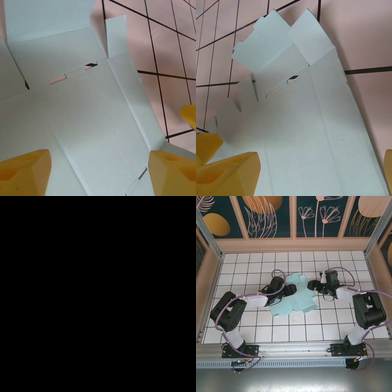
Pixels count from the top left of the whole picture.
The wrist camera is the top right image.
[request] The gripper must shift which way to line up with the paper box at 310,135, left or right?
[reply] left
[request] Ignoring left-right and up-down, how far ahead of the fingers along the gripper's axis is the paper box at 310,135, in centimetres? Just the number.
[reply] 6.7
